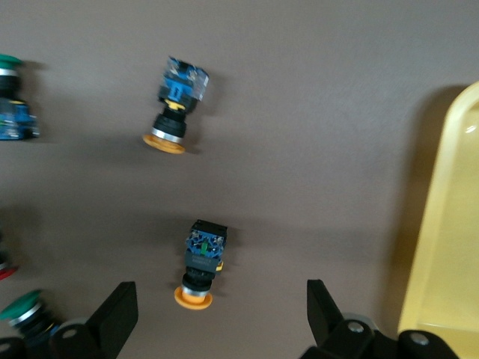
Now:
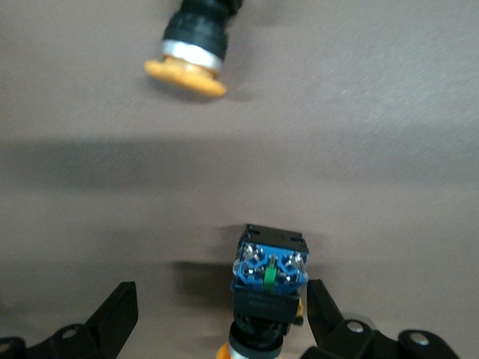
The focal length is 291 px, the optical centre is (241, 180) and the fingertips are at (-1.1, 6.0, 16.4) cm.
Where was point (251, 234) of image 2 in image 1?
[197, 225]
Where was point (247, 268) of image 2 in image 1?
[193, 242]
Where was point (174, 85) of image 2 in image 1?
[157, 149]
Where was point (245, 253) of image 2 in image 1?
[192, 235]
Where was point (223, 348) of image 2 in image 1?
[178, 287]
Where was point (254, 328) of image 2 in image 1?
[194, 274]
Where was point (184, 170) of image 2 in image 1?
[163, 186]
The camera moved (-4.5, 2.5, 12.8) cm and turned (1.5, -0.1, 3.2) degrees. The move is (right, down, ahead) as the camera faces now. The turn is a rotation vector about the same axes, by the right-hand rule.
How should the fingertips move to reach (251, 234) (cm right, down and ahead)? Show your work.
Match in image 1: (197, 225)
Lens distortion: small
With the camera's turn undone = (197, 225) rotated by (-1.5, 0.1, -3.2) degrees = (200, 235)
Disparity in x = 200 - 251 = -51 px
Pixels from centre = 200 - 241 = -41 px
Depth = (focal length · move right - pixels from centre · move ahead) / disparity = (291 · (-4.5) - (-41) · 12.8) / (-51) = (-1309.5 - (-524.8)) / (-51) = -784.7 / (-51) = 15.4 cm
Right of the camera = (x - centre x) · depth / focal length = (251 - 241) · 15.4 / 291 = 0.5 cm
Down from the camera = (y - centre y) · depth / focal length = (234 - 180) · 15.4 / 291 = 2.9 cm
From the fingertips = (right, down, depth) - fingertips = (0.5, 2.9, 15.4) - (-1.1, 6.0, 16.4) = (1.6, -3.1, -1.0) cm
Between the fingers? no
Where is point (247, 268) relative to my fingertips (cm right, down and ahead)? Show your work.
Match in image 1: (193, 242)
Lens distortion: small
With the camera's turn undone = (193, 242) rotated by (-1.5, 0.1, -3.2) degrees = (197, 253)
Disparity in x = 197 - 247 = -50 px
Pixels from centre = 197 - 241 = -44 px
Depth = (focal length · move right - pixels from centre · move ahead) / disparity = (291 · (-4.5) - (-44) · 12.8) / (-50) = (-1309.5 - (-563.2)) / (-50) = -746.3 / (-50) = 14.9 cm
Right of the camera = (x - centre x) · depth / focal length = (247 - 241) · 14.9 / 291 = 0.3 cm
Down from the camera = (y - centre y) · depth / focal length = (268 - 180) · 14.9 / 291 = 4.5 cm
From the fingertips = (right, down, depth) - fingertips = (0.3, 4.5, 14.9) - (-1.1, 6.0, 16.4) = (1.4, -1.5, -1.5) cm
Between the fingers? maybe
